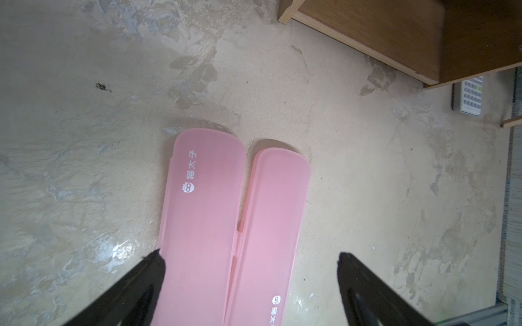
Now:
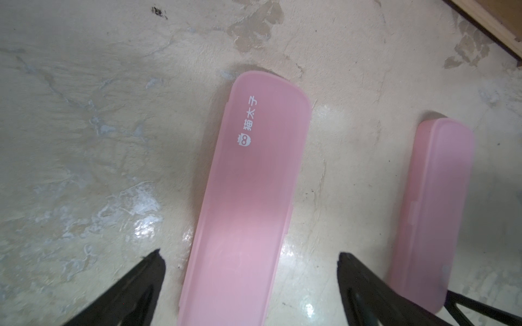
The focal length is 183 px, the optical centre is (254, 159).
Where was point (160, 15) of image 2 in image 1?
[104, 89]
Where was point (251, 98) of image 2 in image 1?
[191, 152]
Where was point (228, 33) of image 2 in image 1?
[168, 95]
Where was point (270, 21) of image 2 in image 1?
[206, 79]
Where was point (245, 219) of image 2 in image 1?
[196, 251]
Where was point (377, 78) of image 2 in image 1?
[304, 112]
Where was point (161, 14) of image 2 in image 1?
[105, 88]
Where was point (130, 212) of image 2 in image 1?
[93, 261]
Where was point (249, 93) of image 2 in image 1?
[189, 148]
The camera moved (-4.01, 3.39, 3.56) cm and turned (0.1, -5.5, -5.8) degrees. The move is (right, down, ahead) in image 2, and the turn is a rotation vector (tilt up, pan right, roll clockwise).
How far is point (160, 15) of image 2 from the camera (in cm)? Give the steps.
Same point in image 1: (104, 89)
Lens distortion: small, but non-square pixels can throw off triangulation
Depth ≈ 14.4 cm
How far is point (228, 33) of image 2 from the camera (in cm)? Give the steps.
Same point in image 1: (168, 95)
Lens distortion: small, but non-square pixels can throw off triangulation
Depth ≈ 15.8 cm
